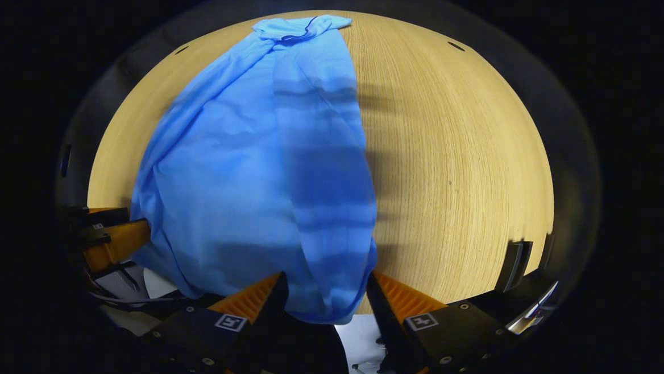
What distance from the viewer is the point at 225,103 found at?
0.481 feet

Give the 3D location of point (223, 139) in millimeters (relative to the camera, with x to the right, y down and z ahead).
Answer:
(-97, -51, 137)

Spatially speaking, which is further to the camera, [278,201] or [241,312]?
[278,201]

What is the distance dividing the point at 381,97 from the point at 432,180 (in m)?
0.106

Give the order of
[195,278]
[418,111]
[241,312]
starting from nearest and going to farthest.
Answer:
[241,312] → [195,278] → [418,111]

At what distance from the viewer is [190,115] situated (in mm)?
139

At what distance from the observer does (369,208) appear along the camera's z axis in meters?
0.124

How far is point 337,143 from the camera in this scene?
0.136m

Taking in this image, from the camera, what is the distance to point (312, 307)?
11.6cm

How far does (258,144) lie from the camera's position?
13.7 centimetres

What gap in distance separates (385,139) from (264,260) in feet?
0.501

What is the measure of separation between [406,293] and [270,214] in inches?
4.54

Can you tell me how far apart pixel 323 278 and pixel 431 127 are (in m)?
0.184

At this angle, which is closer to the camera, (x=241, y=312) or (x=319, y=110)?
(x=241, y=312)

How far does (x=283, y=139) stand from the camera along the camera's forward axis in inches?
5.36

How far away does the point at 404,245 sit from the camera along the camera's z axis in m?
0.131

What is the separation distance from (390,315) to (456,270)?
0.102 meters

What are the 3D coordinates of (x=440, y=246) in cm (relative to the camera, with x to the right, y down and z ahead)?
(9.6, 5.6, 13.0)

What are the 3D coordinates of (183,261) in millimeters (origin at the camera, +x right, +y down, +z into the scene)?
(-147, 81, 119)

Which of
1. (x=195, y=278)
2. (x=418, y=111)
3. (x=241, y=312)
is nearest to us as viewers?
(x=241, y=312)

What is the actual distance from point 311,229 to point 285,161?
0.059 meters

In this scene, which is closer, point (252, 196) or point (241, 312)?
point (241, 312)

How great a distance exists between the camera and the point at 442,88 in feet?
0.571
